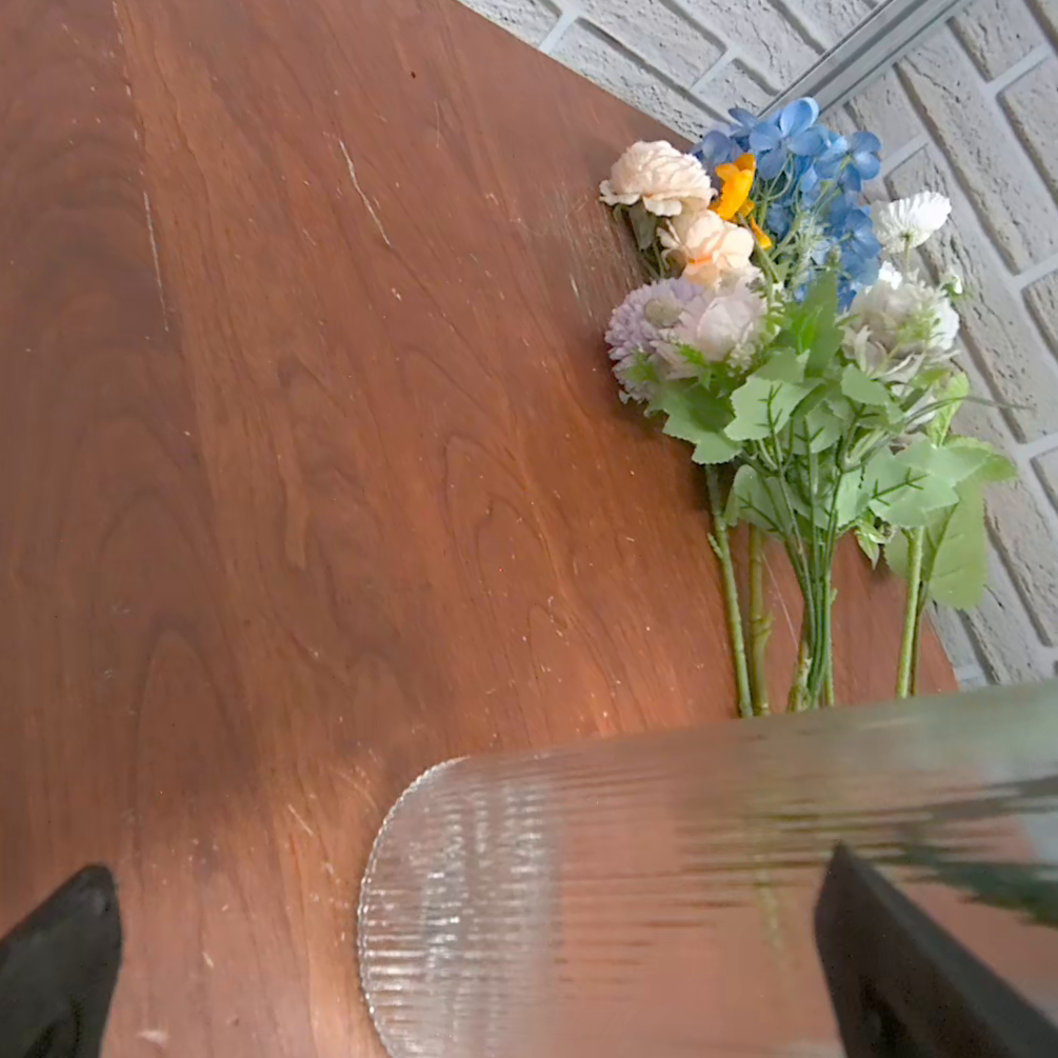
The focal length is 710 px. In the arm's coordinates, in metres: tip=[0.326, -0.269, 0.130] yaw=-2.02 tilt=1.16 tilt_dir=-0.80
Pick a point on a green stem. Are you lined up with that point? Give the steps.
Green stem: pixel (718, 530)
Spot straight below the gripper: (181, 924)
Gap right in the picture ≈ 0.261 m
Gap up in the picture ≈ 0.187 m
Picture right, in the arm's axes = (cos(yaw), sin(yaw)) = (cos(-2.02), sin(-2.02)) = (-0.434, -0.901)
Picture up, in the arm's axes = (-sin(yaw), cos(yaw)) = (0.901, -0.434)
Move = gap right · picture right + gap up · picture up = 0.261 · (-0.434, -0.901) + 0.187 · (0.901, -0.434) = (0.055, -0.316) m
Goal = tip + move = (0.326, -0.269) + (0.055, -0.316) = (0.381, -0.585) m
Length of the move = √(0.055² + (-0.316)²) = 0.321 m
Lined up (within 0.02 m)? 0.321 ≥ 0.02, so no
